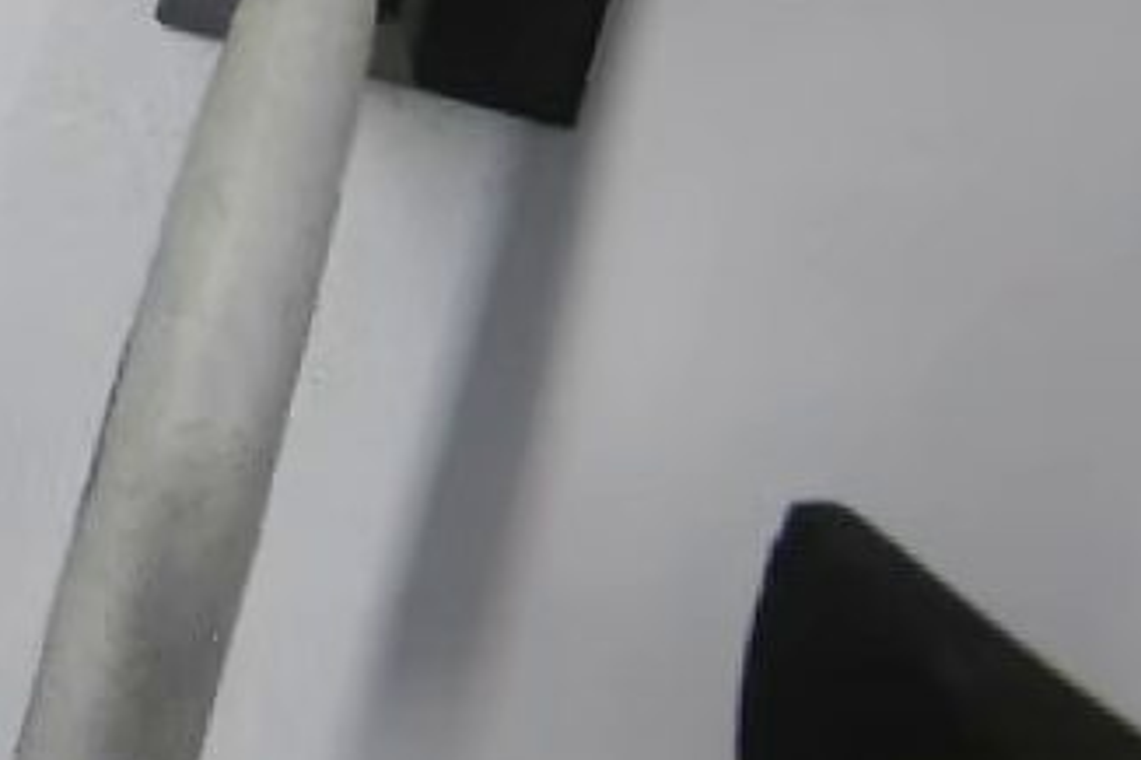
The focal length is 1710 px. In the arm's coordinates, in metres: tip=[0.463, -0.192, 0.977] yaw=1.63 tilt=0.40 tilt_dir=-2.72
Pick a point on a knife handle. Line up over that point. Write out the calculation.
Knife handle: at (208, 327)
Spot straight below the gripper: (454, 375)
Offset right in the image: about -0.018 m
Offset up in the image: about 0.020 m
Image right, in the arm's axes = (cos(yaw), sin(yaw)) = (cos(1.63), sin(1.63)) = (-0.059, 0.998)
Image up, in the arm's axes = (-sin(yaw), cos(yaw)) = (-0.998, -0.059)
Move = offset right * image right + offset up * image up = -0.018 * (-0.059, 0.998) + 0.020 * (-0.998, -0.059) = (-0.019, -0.019) m
Goal = tip + move = (0.463, -0.192) + (-0.019, -0.019) = (0.444, -0.211) m
Length of the move = sqrt((-0.019)^2 + (-0.019)^2) = 0.027 m
Lined up before moving (within 0.02 m)? 0.027 >= 0.02, so no
